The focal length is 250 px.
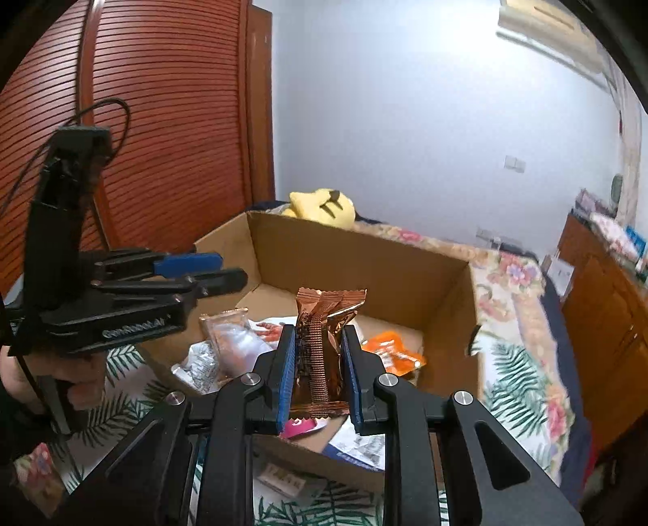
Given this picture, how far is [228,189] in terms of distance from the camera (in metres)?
1.036

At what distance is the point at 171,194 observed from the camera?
0.768 meters

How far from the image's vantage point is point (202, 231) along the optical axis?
962mm

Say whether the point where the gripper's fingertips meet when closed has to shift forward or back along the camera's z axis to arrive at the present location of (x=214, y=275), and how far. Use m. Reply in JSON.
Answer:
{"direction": "forward", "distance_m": 0.031}

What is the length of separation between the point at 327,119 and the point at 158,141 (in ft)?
4.829

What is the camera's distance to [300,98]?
1713 mm

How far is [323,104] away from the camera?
5.483 feet

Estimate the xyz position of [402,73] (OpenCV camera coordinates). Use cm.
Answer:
(60.7, -138.8, 129.1)

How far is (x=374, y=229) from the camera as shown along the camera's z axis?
1.201 metres

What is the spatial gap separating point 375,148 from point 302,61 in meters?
0.972

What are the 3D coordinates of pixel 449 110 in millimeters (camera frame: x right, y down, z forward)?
(923, -1108, 1304)

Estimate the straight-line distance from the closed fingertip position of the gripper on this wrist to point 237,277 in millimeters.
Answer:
81

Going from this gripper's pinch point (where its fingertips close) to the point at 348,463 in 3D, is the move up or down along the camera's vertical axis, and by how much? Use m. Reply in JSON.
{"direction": "down", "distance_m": 0.059}

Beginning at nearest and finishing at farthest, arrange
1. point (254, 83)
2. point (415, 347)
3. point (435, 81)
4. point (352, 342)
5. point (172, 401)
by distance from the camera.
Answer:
1. point (172, 401)
2. point (352, 342)
3. point (415, 347)
4. point (254, 83)
5. point (435, 81)

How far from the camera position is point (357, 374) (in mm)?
81

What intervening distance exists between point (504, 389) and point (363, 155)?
1.881 metres

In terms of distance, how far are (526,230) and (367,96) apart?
161.7 centimetres

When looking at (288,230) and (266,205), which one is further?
(266,205)

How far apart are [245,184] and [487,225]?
176.0 cm

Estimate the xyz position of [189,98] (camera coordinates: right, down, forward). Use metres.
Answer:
(-0.473, -0.628, 0.671)

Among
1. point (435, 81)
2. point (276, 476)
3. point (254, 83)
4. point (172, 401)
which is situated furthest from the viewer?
point (435, 81)

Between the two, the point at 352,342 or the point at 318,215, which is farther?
the point at 318,215

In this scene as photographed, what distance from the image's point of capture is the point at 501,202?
4.789ft

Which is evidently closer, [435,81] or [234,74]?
[234,74]

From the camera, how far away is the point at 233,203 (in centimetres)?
109.6

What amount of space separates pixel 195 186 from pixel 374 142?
1388 mm

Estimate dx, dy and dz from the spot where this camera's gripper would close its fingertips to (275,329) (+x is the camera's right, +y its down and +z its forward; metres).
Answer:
(-0.054, 0.041, 0.178)
